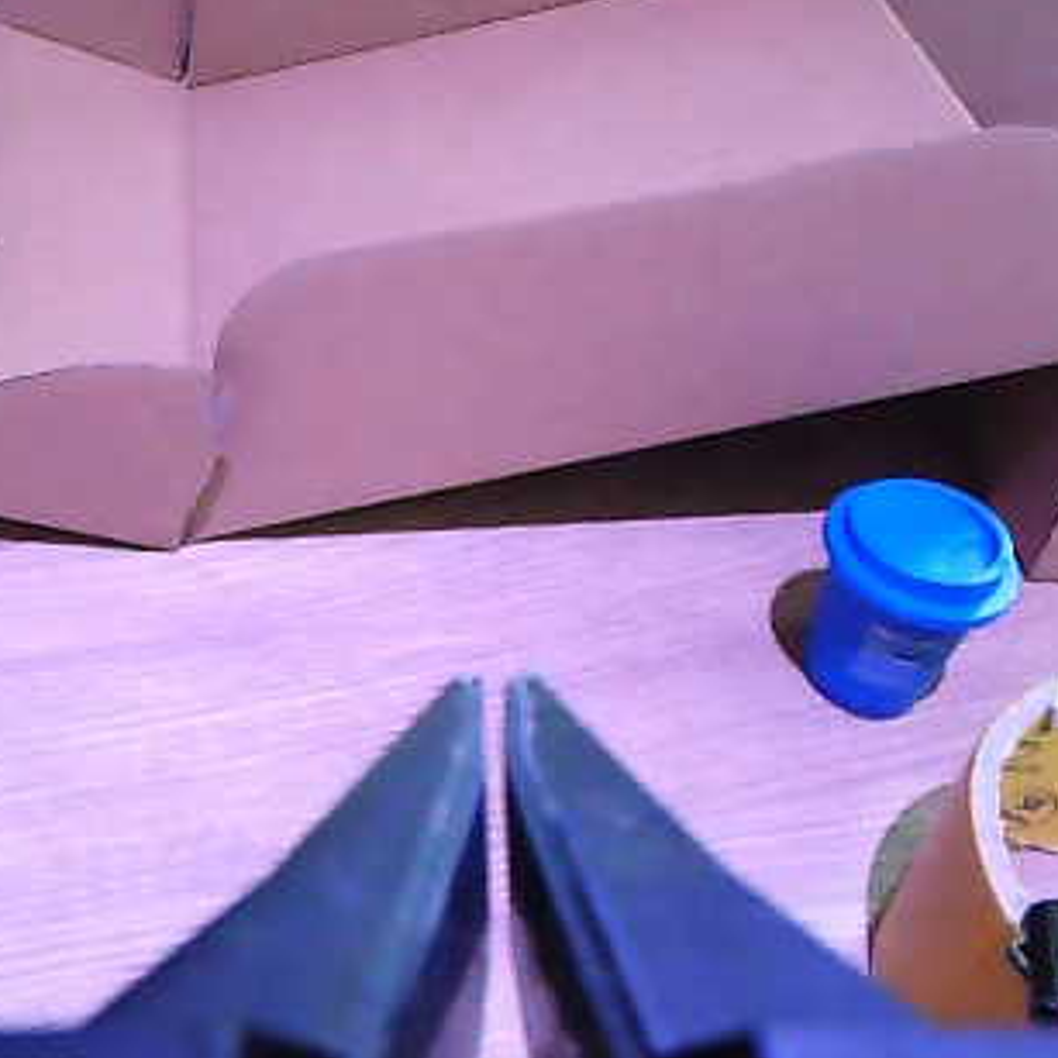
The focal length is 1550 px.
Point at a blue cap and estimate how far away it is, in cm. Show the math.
Location: (911, 591)
Edges: (824, 520), (1014, 583)
Size in the image = sqrt((1014 - 824)**2 + (583 - 520)**2) = 200 px
Physical size ~ 3.7 cm
Distance = focal length * physical size / size in the image = 1550 * 3.7 / 200 = 28.7 cm
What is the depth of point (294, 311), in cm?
29.5
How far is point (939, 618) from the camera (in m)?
0.29
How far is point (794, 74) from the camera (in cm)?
41.3
